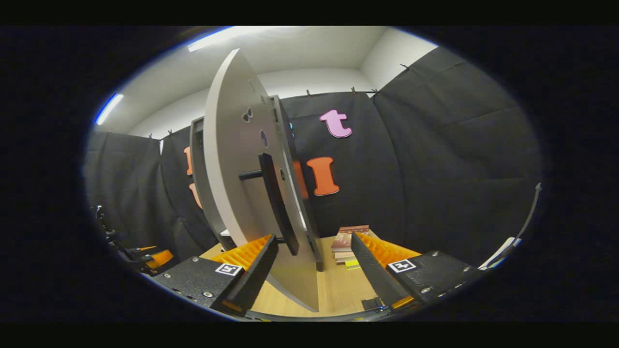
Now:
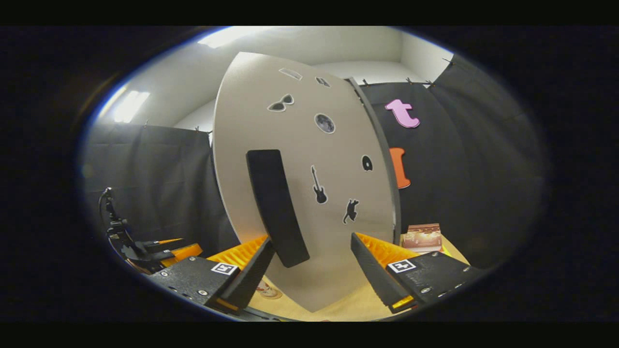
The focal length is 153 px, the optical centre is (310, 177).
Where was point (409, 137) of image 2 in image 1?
[339, 147]
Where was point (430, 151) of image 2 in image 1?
[361, 158]
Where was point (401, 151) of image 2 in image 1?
[330, 159]
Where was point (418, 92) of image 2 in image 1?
[358, 101]
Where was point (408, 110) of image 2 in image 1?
[342, 120]
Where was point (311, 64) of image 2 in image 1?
[263, 71]
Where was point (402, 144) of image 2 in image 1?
[330, 153]
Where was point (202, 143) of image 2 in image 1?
[153, 150]
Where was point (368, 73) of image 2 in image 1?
[319, 81]
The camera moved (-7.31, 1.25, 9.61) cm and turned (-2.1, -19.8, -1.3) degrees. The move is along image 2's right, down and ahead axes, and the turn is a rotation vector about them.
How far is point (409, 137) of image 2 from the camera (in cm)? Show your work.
Same point in image 1: (339, 147)
Lens distortion: too large to triangulate
Depth ≈ 76.8 cm
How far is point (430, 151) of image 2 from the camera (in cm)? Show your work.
Same point in image 1: (361, 158)
Lens distortion: too large to triangulate
Depth ≈ 71.0 cm
